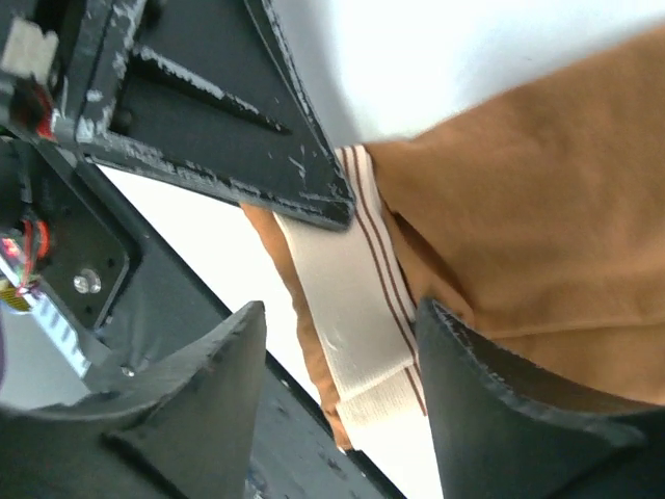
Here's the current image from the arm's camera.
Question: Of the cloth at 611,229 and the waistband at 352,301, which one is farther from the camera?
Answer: My answer is the waistband.

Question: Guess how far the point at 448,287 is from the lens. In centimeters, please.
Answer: That's 14.7 centimeters.

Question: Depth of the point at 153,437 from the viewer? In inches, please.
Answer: Roughly 2.5 inches.

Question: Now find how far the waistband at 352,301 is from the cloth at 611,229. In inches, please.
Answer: Close to 3.1 inches.

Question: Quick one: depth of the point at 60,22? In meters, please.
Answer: Estimated at 0.106 meters.

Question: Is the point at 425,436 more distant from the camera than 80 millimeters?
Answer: Yes.

